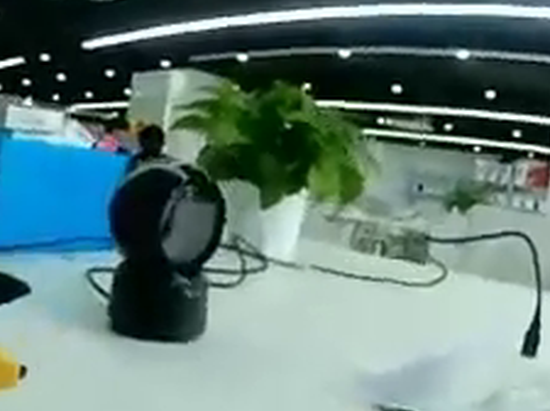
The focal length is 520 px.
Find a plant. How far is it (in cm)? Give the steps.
Pixel: (272, 140)
Opposite edges: (270, 86), (270, 206)
Apparent span = 206 − 86 = 120 px
True span ≈ 20.7 cm
Depth = focal length × true span / apparent span = 520 × 20.7 / 120 = 89.7 cm
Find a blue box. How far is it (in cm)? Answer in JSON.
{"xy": [37, 194], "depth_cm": 65.7}
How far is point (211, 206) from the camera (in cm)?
42.3
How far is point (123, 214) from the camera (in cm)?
39.2
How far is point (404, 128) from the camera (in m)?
5.176
